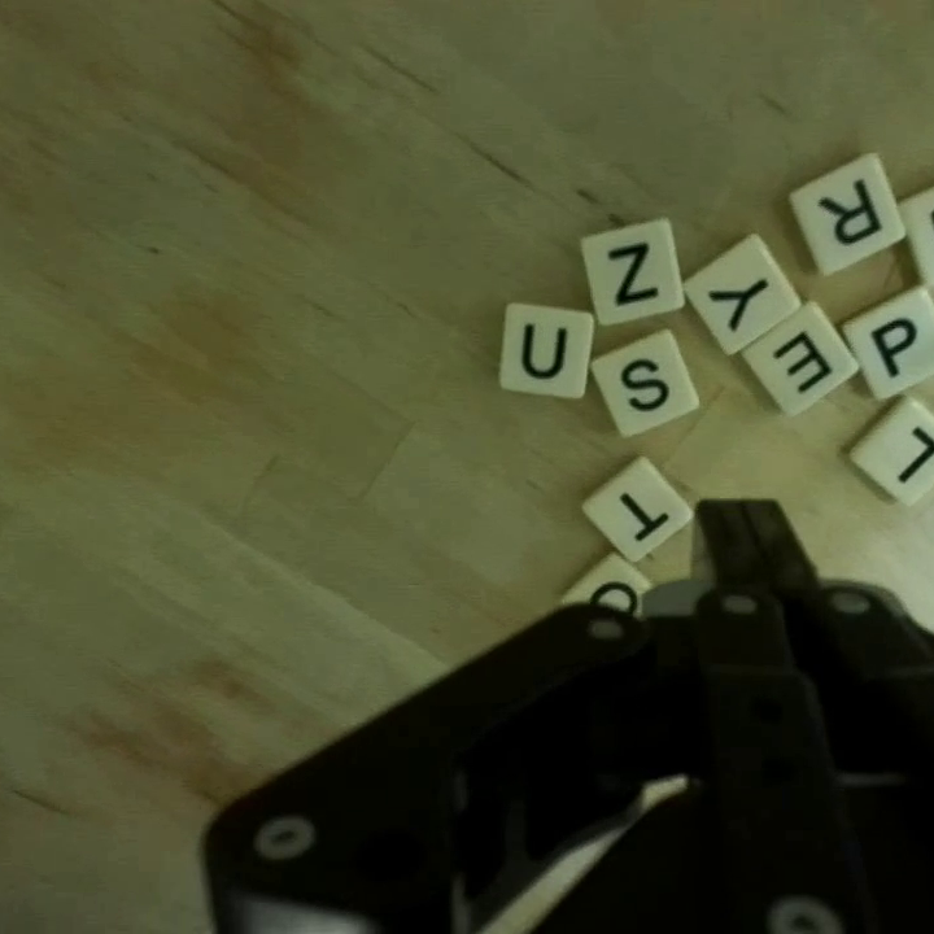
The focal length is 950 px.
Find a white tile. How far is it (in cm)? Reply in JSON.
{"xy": [741, 293], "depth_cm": 19.9}
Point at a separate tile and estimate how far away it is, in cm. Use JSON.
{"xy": [908, 452], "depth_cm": 21.0}
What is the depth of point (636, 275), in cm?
19.8
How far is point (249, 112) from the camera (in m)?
0.19
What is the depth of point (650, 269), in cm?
19.7
